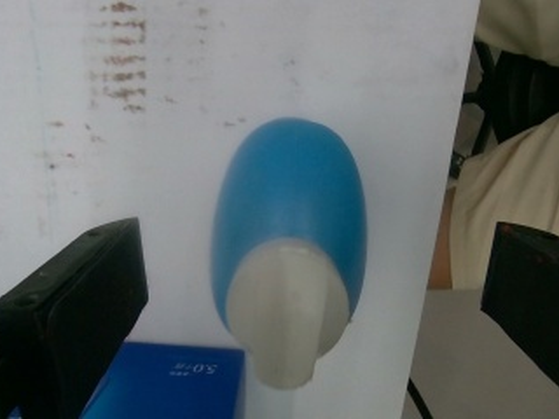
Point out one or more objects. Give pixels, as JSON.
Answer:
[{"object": "bottle", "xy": [289, 201]}]

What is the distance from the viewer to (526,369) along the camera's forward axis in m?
1.048

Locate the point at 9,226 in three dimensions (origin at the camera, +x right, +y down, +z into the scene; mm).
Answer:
(-208, 13, 285)

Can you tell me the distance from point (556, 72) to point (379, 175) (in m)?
0.348

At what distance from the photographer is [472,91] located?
80.4cm

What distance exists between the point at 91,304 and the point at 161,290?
24.1 cm

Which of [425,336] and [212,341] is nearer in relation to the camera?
[212,341]

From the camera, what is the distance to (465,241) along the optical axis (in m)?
0.429

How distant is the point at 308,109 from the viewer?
28.3 cm

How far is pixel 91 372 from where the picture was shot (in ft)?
0.238

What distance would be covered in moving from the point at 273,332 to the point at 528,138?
0.468 m

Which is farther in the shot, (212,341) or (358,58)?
(212,341)

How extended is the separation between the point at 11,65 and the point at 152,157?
0.115 metres

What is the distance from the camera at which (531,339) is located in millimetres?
81

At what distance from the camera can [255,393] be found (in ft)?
1.072

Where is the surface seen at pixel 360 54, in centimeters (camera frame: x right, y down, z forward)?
(5.9, -11.3, 27.7)

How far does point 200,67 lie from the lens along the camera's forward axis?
10.75 inches

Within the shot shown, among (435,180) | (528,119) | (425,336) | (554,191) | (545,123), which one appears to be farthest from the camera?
(425,336)
